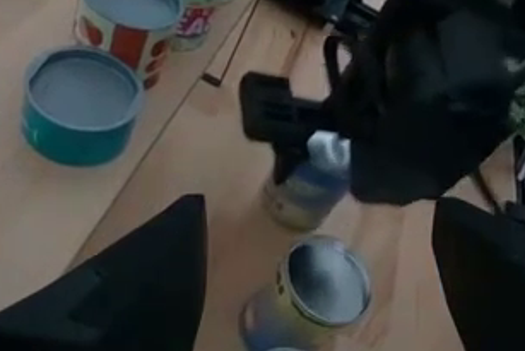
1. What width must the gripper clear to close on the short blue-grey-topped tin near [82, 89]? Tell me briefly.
The short blue-grey-topped tin near [82, 89] measures 6.1 centimeters across.
